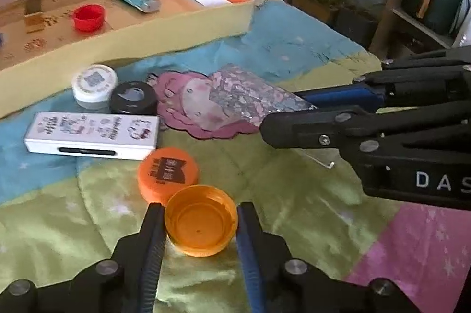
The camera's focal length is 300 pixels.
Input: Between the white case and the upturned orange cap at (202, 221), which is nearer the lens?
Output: The upturned orange cap is the nearer one.
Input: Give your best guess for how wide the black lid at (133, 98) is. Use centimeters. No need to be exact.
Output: Close to 3 cm.
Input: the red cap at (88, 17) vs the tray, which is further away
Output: The red cap.
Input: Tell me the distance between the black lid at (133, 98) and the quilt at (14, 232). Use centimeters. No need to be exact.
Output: approx 10 cm
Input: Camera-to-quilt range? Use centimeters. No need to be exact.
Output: The camera is 12 cm from the quilt.
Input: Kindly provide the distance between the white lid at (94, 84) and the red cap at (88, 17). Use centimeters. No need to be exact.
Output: ~12 cm
